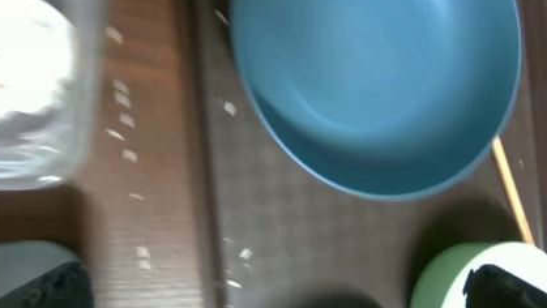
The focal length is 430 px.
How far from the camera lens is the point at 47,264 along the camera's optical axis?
24.2cm

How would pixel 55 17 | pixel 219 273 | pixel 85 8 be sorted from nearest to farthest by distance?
pixel 55 17 < pixel 85 8 < pixel 219 273

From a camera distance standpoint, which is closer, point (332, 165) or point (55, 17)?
point (55, 17)

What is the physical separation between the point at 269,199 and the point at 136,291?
0.325ft

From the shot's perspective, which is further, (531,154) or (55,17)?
(531,154)

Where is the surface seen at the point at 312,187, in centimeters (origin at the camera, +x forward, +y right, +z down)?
(29.1, 2.7, 2.2)

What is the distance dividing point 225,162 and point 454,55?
0.188 meters

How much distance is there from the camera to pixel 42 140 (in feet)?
0.781

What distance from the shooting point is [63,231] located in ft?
0.808

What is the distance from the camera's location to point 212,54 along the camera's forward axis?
0.880 ft

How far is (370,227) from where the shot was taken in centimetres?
30.6

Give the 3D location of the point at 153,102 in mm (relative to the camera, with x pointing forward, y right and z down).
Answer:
(260, -74, -32)

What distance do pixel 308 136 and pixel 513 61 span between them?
0.491 feet

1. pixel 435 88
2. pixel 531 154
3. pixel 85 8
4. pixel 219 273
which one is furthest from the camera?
pixel 531 154

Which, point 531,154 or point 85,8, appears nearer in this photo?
point 85,8

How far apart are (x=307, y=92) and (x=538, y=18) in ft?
0.730

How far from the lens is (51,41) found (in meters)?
0.211

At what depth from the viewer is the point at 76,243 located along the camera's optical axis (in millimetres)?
249

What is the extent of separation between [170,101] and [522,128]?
28.6 cm

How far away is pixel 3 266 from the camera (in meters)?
0.235

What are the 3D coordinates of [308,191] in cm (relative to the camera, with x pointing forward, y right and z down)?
(29.0, 2.4, 2.5)

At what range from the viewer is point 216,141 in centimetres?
27.0

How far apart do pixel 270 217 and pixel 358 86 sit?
110 mm
